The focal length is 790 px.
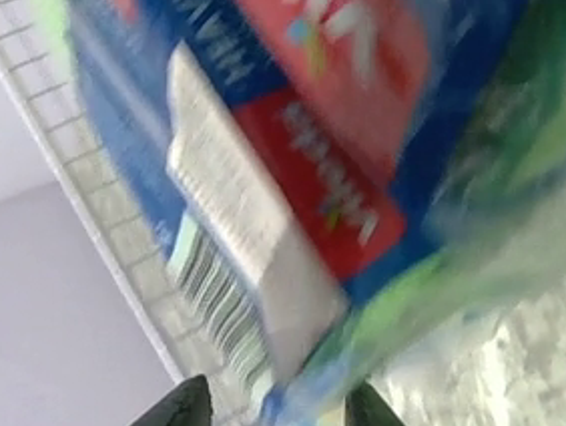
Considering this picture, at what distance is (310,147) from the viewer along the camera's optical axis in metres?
0.107

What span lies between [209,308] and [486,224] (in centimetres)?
8.8

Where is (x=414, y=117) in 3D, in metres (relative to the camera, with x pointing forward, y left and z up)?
(0.079, -0.013, 0.009)

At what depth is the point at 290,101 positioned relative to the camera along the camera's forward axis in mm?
109

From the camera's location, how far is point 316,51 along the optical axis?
0.089 m

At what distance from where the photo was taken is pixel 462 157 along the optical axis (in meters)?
0.080

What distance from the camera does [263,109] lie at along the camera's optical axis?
0.111 m

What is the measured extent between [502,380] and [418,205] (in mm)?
156

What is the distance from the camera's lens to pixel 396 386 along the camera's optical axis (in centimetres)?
29.5

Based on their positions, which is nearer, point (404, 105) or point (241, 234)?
point (404, 105)

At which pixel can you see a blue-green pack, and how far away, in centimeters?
(330, 29), 8.4 centimeters

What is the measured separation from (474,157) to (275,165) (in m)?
0.036

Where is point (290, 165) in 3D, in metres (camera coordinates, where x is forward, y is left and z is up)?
(0.109, -0.001, 0.006)

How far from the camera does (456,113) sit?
75 mm

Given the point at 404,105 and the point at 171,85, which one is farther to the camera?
the point at 171,85

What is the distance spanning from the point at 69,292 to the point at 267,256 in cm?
62.1

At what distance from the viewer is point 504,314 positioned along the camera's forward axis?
21.4 centimetres
